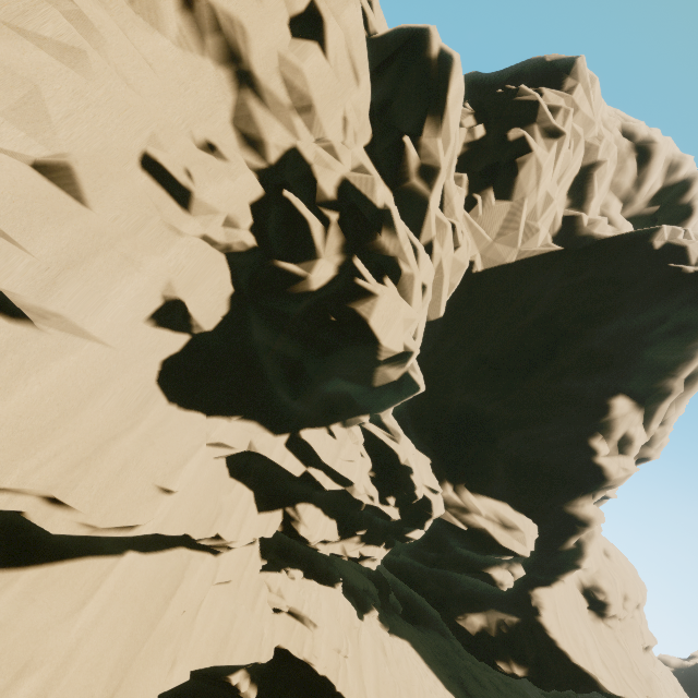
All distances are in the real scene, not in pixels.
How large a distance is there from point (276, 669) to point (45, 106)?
18.5 m

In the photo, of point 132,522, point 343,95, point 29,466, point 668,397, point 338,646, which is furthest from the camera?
point 668,397

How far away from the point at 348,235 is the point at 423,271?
2890 mm

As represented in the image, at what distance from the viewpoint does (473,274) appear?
1850 centimetres

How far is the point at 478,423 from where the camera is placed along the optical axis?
23.8 m

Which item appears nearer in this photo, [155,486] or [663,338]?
[155,486]

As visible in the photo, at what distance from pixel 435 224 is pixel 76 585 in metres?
15.3

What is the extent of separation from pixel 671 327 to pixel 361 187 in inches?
871

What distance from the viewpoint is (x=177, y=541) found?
33.9ft

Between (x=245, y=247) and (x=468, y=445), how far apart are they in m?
19.4

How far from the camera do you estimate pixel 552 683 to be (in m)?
21.2

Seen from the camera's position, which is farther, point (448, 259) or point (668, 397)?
point (668, 397)

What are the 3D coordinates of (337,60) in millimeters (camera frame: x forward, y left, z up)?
(8734, 287, 7220)

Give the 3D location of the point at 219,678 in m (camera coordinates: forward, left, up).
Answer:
(12.51, 4.63, -11.82)

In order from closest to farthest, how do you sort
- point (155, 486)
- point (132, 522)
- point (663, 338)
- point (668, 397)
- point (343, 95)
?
1. point (132, 522)
2. point (155, 486)
3. point (343, 95)
4. point (663, 338)
5. point (668, 397)

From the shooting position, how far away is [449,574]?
25812mm

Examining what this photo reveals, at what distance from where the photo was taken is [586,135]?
20.2 metres

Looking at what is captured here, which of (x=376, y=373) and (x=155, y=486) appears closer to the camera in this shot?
(x=155, y=486)

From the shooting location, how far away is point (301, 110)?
860 centimetres

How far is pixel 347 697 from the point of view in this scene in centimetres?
1363

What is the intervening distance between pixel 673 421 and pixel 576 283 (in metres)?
14.7

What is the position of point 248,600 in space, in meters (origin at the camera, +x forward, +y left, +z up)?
(11.63, 3.36, -8.38)

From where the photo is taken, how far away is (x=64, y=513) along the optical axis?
627cm
